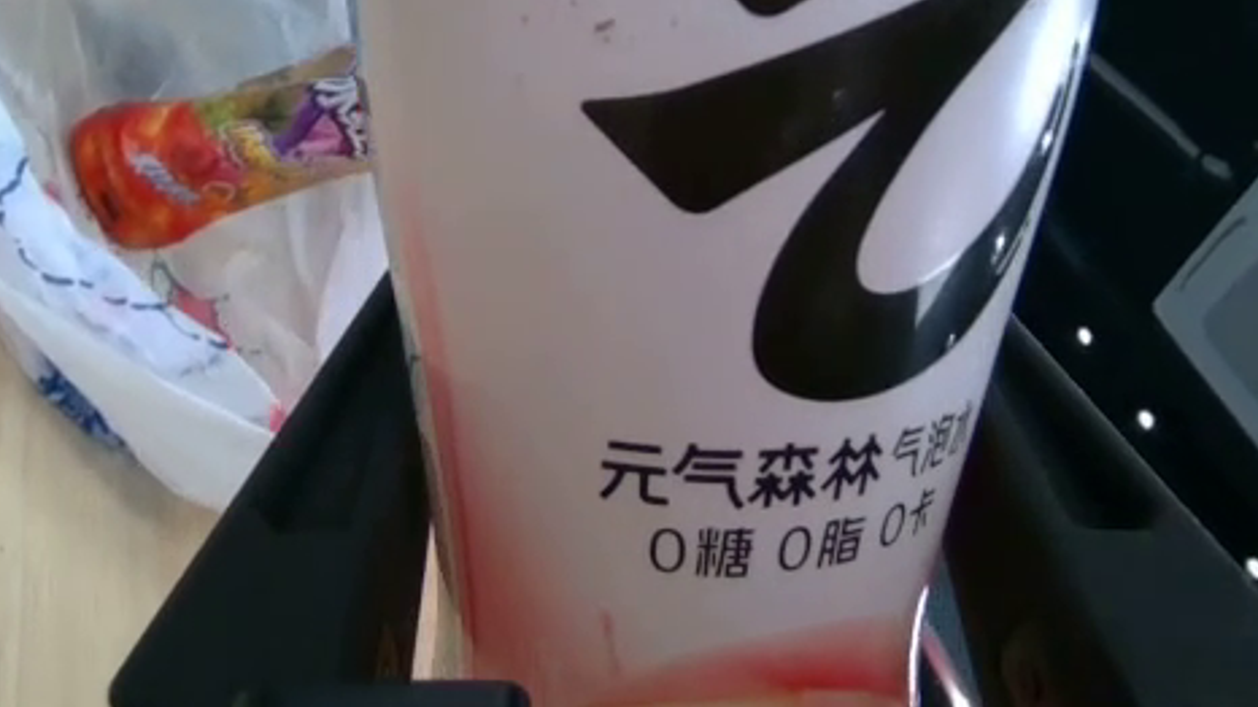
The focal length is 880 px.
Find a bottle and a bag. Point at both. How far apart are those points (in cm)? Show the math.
Bottle: pixel (727, 20), depth ≈ 6.1 cm
Bag: pixel (36, 17), depth ≈ 37.1 cm
Offset in the image plane ≈ 27.4 cm
Depth offset = 37.1 − 6.1 = 31.0 cm
Total distance = √(offset in the image plane² + depth offset²) = √(27.4² + 31.0²) = 41.4 cm
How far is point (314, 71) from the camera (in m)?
0.387
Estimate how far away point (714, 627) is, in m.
0.084
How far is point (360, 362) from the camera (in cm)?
10.1
